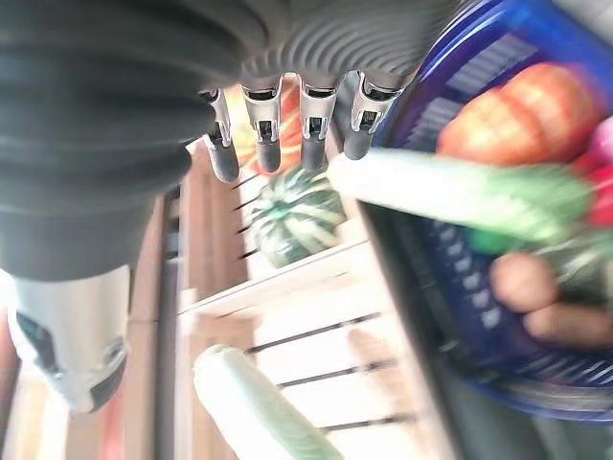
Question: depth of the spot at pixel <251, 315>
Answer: 25.4 in

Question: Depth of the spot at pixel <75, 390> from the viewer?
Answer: 2.8 in

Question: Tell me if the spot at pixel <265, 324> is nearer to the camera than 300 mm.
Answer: no

